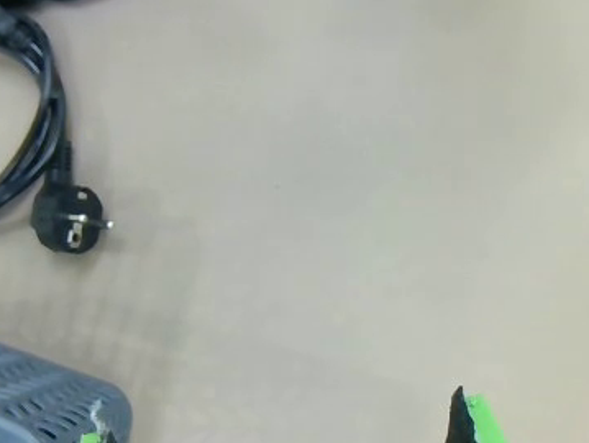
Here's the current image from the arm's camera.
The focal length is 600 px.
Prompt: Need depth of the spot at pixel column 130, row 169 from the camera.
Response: 33.7cm

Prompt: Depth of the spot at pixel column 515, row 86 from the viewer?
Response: 32.8cm

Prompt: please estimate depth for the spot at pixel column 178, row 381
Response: 32.7cm

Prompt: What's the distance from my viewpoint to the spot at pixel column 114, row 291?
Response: 33.3cm

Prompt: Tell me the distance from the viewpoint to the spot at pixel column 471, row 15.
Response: 33.2cm

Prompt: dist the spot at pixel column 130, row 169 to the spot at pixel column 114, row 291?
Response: 7.1cm

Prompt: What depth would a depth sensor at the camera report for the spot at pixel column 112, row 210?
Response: 33.6cm

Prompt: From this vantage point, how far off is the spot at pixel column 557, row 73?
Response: 32.7cm

